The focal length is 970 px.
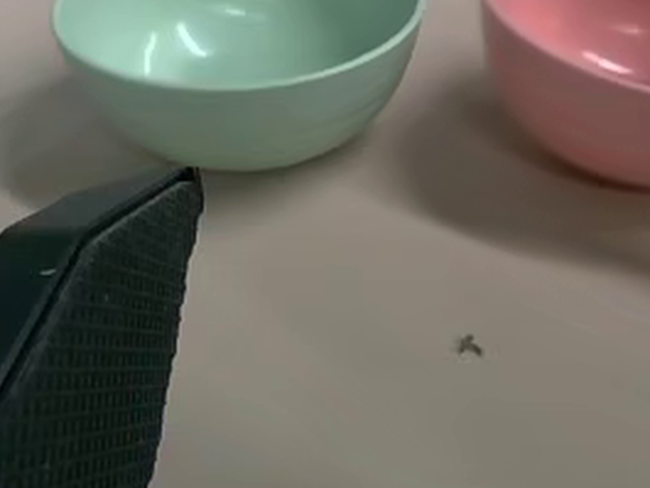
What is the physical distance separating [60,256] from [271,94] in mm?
227

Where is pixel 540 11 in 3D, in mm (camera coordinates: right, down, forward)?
(84, -91, 365)

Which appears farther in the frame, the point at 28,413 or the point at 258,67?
the point at 258,67

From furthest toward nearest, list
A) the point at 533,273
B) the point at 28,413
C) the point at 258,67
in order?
the point at 258,67
the point at 533,273
the point at 28,413

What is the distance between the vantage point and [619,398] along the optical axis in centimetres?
26.7

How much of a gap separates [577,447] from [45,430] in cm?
20.9

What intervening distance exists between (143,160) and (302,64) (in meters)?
0.076

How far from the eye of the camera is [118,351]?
0.274ft

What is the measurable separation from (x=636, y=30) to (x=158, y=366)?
330mm

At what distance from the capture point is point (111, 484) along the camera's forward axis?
8.3cm

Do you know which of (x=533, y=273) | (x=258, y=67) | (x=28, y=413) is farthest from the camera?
(x=258, y=67)

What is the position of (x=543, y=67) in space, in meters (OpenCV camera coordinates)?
(0.068, -0.055, 0.296)

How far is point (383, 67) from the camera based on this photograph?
1.022ft

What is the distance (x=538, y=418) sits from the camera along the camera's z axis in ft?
0.867

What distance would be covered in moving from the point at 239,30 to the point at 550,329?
0.188 metres

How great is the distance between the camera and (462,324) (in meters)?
0.291

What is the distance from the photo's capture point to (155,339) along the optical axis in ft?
0.307

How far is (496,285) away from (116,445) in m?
0.230

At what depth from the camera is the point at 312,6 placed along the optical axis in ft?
1.295

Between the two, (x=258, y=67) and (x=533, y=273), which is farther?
(x=258, y=67)

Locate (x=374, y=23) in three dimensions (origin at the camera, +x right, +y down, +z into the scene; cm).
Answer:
(1.9, -8.7, 37.4)

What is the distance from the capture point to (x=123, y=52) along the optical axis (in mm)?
368
